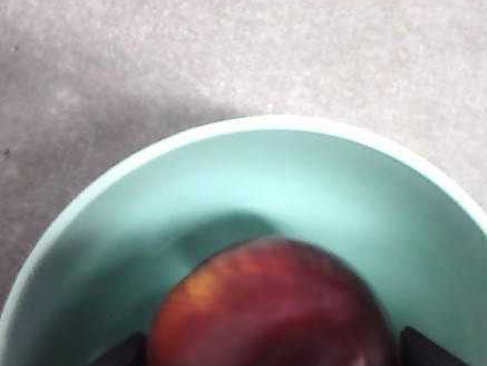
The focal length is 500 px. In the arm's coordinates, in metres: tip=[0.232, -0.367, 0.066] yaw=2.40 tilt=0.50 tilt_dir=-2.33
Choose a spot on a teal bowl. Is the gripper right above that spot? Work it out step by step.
Teal bowl: pixel (268, 177)
Spot straight below the gripper: (280, 344)
Offset right in the image ≈ -0.004 m
Offset up in the image ≈ 0.044 m
Image right, in the arm's axes = (cos(yaw), sin(yaw)) = (cos(2.40), sin(2.40)) = (-0.737, 0.675)
Image up, in the arm's axes = (-sin(yaw), cos(yaw)) = (-0.675, -0.737)
Move = offset right × image right + offset up × image up = -0.004 × (-0.737, 0.675) + 0.044 × (-0.675, -0.737) = (-0.027, -0.035) m
Target = tip + move = (0.232, -0.367) + (-0.027, -0.035) = (0.205, -0.402) m
Length of the move = √((-0.027)² + (-0.035)²) = 0.044 m
Lined up (within 0.02 m)? 0.044 ≥ 0.02, so no
